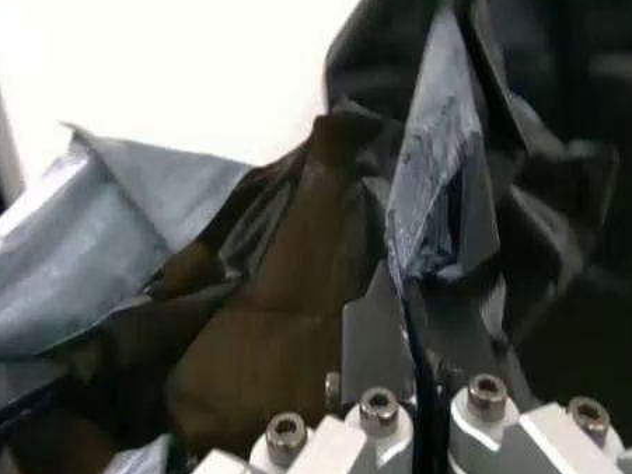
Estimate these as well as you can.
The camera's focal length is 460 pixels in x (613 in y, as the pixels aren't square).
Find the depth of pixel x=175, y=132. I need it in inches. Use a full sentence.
Seen from the camera, pixel x=175, y=132 lies at a depth of 23.3 inches.
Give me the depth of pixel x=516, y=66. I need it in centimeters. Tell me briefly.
From the lens, pixel x=516, y=66 is about 33.8 centimeters away.
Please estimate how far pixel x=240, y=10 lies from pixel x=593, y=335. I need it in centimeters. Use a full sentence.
The vector from pixel x=240, y=10 to pixel x=593, y=335 has a length of 41.2 centimeters.
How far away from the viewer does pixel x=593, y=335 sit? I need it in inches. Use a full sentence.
The estimated depth of pixel x=593, y=335 from the camera is 12.7 inches.
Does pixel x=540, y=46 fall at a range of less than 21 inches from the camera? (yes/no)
yes
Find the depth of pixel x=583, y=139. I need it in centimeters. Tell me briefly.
The z-distance from the camera to pixel x=583, y=139 is 31.5 centimeters.
